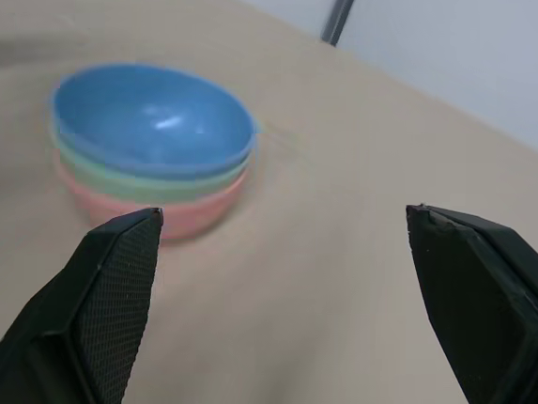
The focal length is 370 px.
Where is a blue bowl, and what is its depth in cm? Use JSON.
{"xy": [147, 121], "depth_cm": 29.3}
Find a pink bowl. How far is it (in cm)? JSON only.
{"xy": [187, 220], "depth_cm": 24.2}
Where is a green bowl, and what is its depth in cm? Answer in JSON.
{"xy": [127, 187], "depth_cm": 21.0}
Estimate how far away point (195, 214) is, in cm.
24.1
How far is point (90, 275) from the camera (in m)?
0.064
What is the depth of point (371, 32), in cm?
87.6
